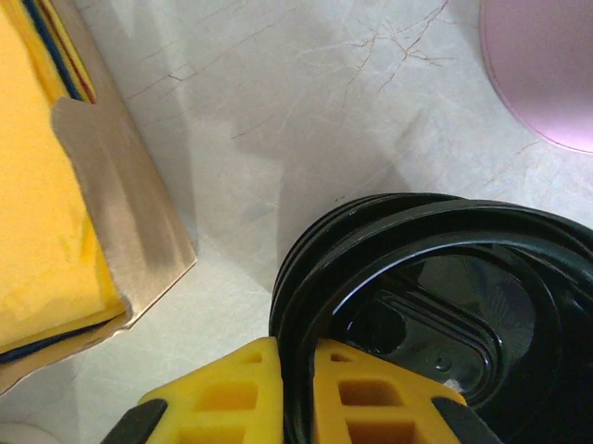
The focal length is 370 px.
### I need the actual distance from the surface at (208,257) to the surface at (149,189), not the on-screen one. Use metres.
around 0.040 m

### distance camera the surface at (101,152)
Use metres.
around 0.104 m

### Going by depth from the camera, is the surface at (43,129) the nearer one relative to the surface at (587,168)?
yes

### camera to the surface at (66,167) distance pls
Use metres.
around 0.107 m

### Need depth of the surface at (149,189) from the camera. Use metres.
around 0.130 m

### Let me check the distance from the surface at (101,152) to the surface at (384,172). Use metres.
around 0.099 m

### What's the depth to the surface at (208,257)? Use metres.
around 0.155 m

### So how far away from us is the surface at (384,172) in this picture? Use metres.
around 0.144 m

